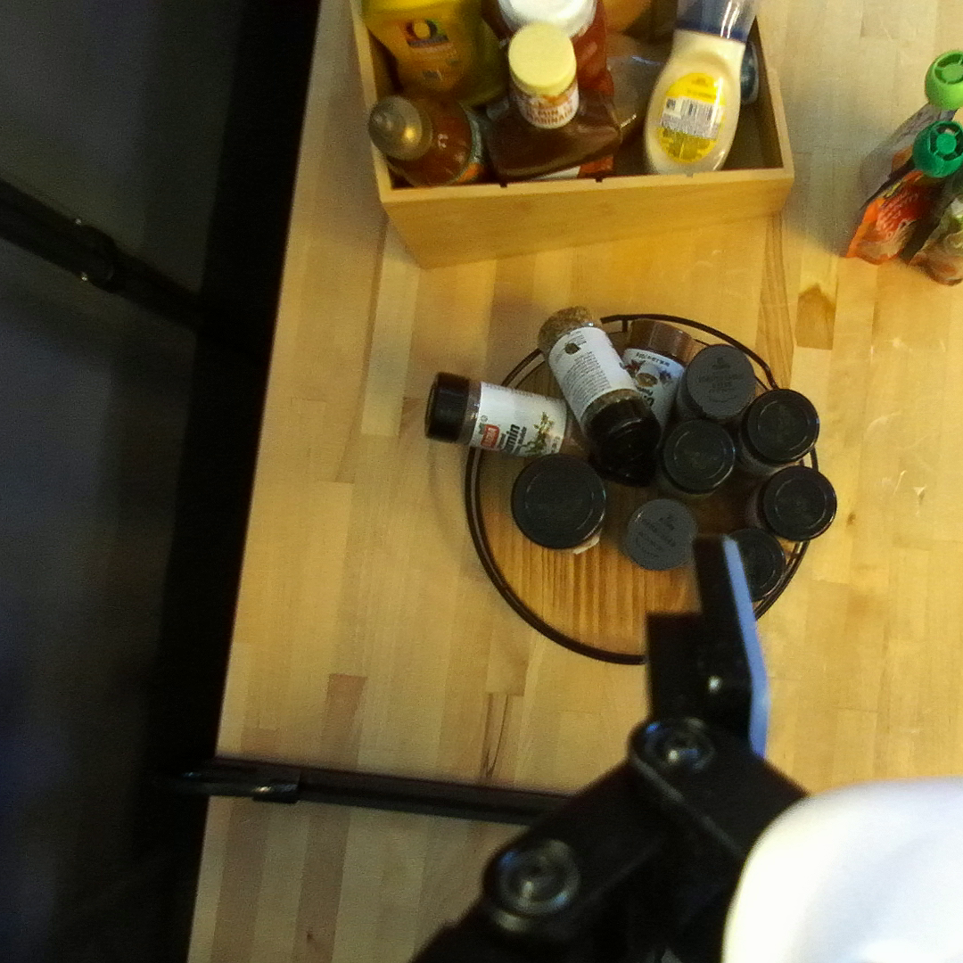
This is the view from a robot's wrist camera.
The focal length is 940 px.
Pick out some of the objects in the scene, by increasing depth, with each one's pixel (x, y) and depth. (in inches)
1. spice jar: [558, 502], 20.9 in
2. spice jar: [660, 535], 21.5 in
3. spice jar: [795, 503], 21.5 in
4. spice jar: [696, 456], 21.6 in
5. spice jar: [720, 381], 21.6 in
6. spice jar: [779, 427], 21.7 in
7. spice jar: [620, 430], 22.3 in
8. spice jar: [462, 410], 23.3 in
9. wooden box: [442, 226], 24.5 in
10. spice jar: [655, 354], 24.7 in
11. mayonnaise bottle: [693, 115], 25.0 in
12. round wooden tray: [596, 603], 26.1 in

